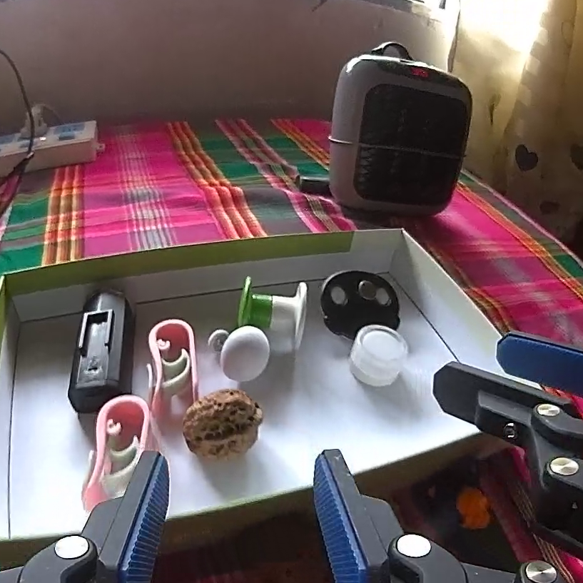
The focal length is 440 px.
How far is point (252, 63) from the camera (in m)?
0.52
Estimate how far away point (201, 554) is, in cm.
15.1
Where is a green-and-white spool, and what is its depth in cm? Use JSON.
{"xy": [272, 311], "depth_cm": 21.1}
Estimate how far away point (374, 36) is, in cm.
53.4
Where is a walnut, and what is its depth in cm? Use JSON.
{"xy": [222, 422], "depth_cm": 16.3}
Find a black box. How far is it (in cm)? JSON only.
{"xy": [98, 357], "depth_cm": 18.7}
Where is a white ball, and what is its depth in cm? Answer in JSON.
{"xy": [247, 352], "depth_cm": 19.7}
